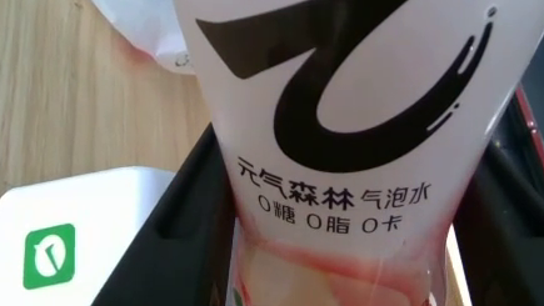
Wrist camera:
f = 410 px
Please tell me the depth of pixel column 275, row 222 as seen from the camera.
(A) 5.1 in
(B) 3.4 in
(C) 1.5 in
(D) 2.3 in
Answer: (B)
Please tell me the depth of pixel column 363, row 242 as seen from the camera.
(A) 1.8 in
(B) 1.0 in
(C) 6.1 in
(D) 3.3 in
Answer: (D)
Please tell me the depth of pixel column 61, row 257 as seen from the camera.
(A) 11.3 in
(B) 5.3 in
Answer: (B)
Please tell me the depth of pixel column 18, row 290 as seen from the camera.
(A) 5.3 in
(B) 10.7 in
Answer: (A)
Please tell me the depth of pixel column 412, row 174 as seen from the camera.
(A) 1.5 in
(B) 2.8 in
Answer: (B)
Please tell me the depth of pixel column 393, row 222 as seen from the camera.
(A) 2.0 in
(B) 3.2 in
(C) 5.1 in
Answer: (B)
